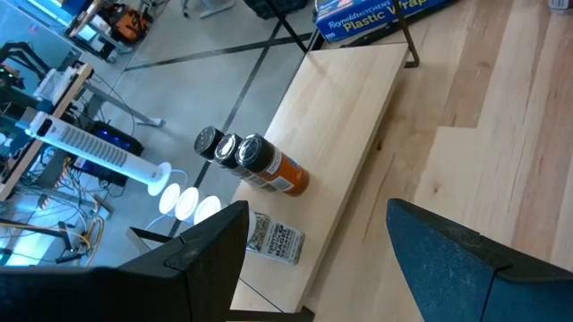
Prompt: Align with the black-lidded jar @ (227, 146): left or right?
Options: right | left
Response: left

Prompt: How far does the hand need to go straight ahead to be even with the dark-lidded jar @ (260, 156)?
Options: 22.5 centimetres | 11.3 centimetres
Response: 22.5 centimetres

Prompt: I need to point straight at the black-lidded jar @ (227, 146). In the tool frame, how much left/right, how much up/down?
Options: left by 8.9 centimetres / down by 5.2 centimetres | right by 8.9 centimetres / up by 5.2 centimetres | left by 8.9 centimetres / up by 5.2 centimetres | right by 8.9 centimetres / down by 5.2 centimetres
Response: left by 8.9 centimetres / down by 5.2 centimetres

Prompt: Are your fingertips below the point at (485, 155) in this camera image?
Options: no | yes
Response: yes

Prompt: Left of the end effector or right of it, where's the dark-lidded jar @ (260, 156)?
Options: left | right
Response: left

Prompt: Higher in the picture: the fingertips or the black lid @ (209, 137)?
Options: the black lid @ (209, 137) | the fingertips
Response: the black lid @ (209, 137)

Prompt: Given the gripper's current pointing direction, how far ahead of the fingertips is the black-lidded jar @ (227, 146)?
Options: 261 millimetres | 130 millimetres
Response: 261 millimetres

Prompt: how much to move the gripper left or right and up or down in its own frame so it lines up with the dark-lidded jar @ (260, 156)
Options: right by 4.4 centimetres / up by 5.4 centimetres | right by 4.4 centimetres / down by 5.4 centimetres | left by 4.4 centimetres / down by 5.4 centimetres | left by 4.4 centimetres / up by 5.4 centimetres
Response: left by 4.4 centimetres / down by 5.4 centimetres

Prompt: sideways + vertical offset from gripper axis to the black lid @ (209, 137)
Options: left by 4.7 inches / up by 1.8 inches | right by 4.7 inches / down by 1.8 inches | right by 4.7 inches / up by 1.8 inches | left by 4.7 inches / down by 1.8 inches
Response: left by 4.7 inches / down by 1.8 inches

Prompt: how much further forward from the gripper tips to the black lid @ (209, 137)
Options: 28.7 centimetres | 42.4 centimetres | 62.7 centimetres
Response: 28.7 centimetres

